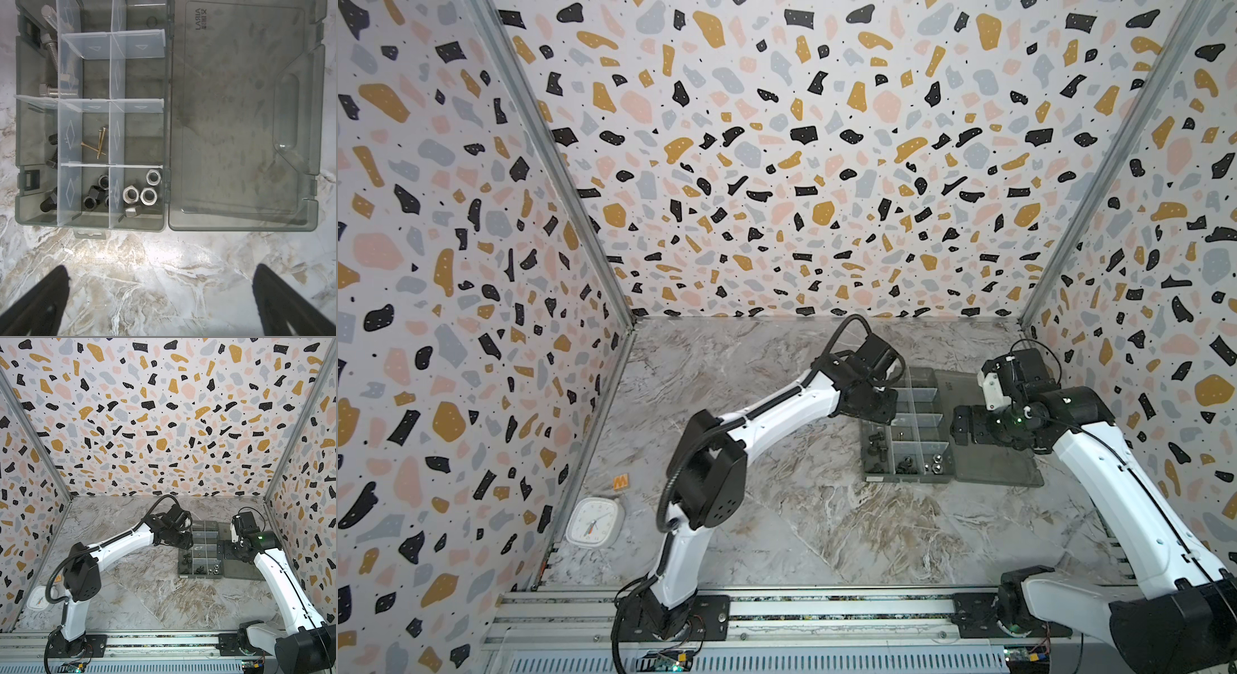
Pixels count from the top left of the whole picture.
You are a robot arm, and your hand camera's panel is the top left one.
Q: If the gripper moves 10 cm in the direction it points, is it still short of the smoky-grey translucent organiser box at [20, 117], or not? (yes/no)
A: Yes.
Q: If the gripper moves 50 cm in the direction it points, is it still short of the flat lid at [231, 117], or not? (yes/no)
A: No.
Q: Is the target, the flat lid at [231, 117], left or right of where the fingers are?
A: Right.
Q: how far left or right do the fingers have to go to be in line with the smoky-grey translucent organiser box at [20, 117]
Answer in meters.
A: Left by 0.18 m.
